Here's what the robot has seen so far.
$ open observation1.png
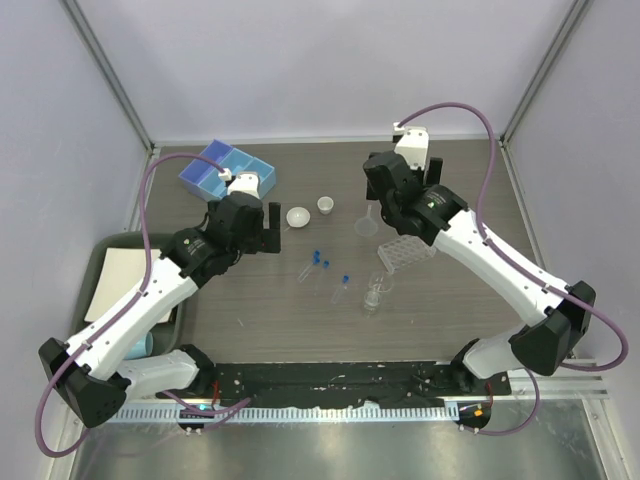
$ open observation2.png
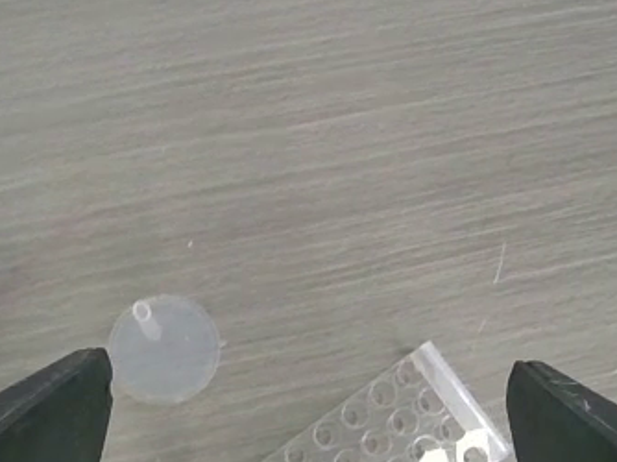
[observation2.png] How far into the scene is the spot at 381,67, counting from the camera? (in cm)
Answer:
49.2cm
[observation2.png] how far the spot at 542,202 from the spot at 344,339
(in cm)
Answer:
15.9cm
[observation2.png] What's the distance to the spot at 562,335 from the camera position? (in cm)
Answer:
43.9cm
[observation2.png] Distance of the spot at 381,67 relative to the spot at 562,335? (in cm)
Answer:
21.0cm
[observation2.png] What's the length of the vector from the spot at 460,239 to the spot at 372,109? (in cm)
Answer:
10.3cm
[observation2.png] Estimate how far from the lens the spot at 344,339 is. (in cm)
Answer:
42.7cm
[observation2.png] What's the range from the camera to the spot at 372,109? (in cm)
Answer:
48.0cm
